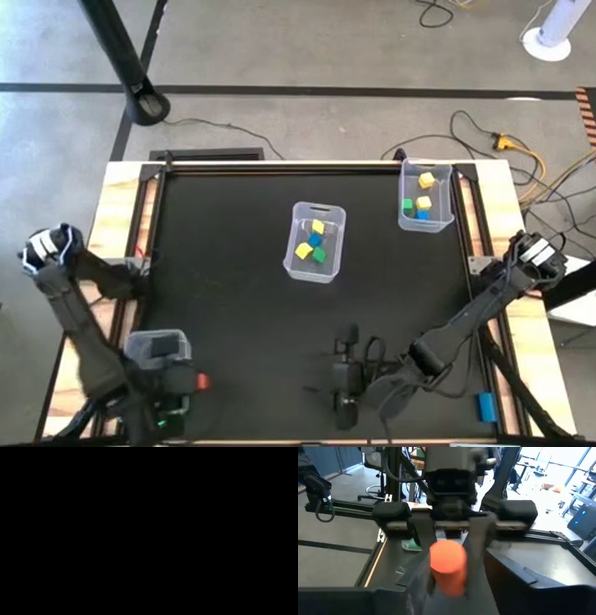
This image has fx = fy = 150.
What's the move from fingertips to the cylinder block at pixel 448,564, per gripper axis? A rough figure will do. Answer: 0.01 meters to the left; 0.01 meters down; 0.00 meters back.
